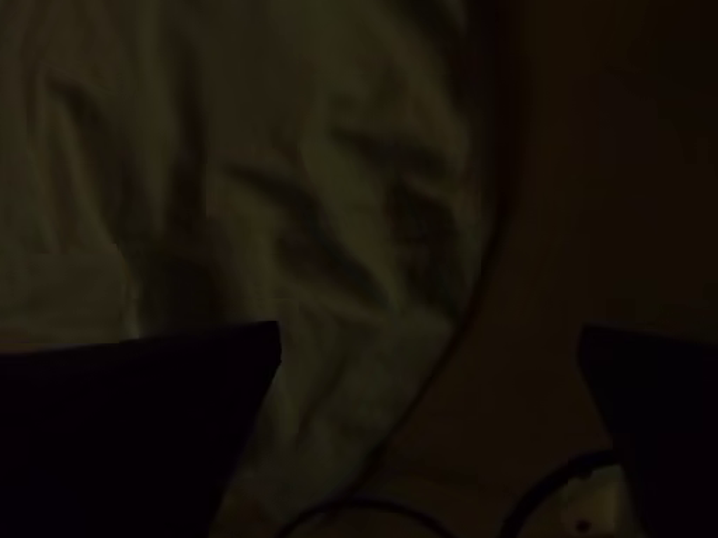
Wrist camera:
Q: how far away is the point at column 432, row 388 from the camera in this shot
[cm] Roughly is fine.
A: Around 20 cm
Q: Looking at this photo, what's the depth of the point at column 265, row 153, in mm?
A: Around 191 mm
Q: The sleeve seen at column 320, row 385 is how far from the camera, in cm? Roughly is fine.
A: Around 21 cm
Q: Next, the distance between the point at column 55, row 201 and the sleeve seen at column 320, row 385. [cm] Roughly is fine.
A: Around 19 cm
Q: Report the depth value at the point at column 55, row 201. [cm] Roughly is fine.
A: Around 24 cm
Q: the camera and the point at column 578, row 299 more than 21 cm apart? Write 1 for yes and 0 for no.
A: 0
